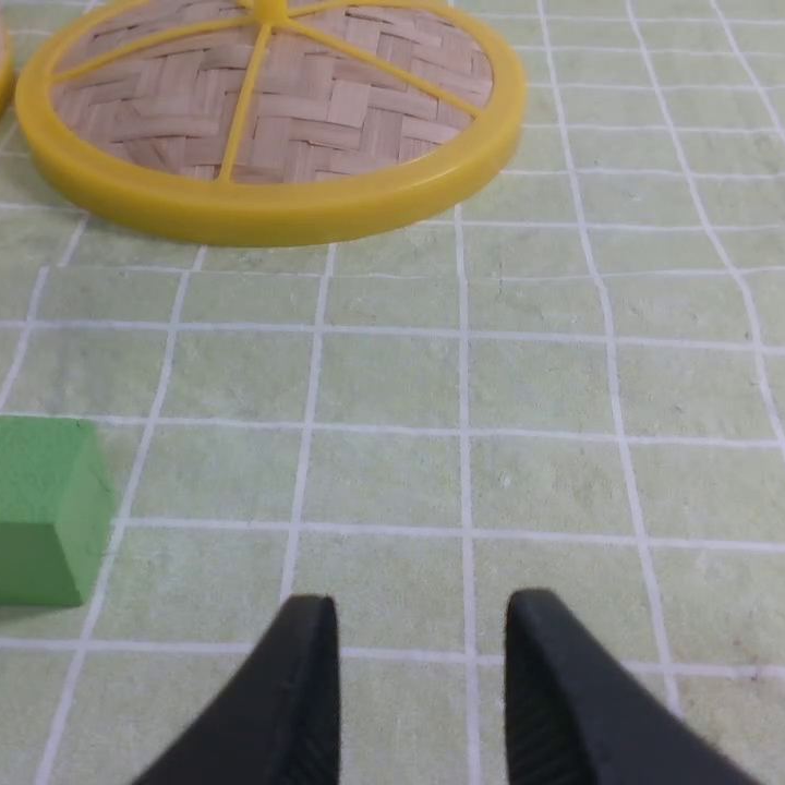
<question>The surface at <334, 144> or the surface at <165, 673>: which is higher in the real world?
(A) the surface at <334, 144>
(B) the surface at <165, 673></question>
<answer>A</answer>
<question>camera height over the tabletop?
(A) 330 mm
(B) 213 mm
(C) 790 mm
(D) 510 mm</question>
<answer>B</answer>
